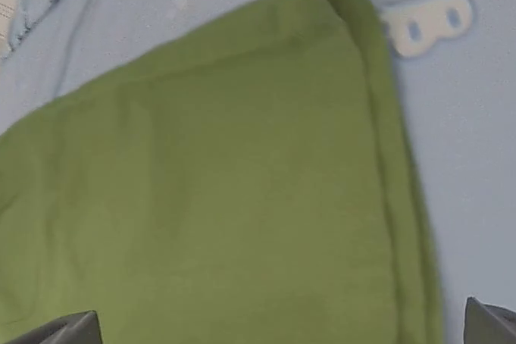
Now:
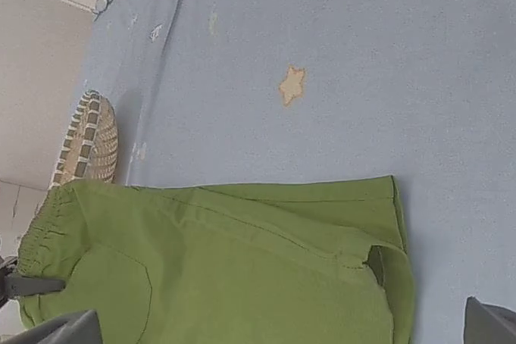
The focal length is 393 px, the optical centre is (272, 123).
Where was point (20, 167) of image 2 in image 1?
out of view
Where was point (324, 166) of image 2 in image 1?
out of view
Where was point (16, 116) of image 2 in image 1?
out of view
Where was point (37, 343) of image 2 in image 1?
on the gripper
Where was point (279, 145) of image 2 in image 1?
out of view
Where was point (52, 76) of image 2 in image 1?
out of view
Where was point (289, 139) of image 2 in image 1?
out of view
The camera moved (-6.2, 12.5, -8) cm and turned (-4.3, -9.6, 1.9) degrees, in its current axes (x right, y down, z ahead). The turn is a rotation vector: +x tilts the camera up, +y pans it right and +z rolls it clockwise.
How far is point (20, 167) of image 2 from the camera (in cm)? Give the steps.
Match in image 1: out of view, so can't triangulate
Depth by eye ~ 291.9 cm
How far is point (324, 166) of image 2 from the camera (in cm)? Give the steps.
Match in image 1: out of view, so can't triangulate
Depth by eye ~ 29.3 cm
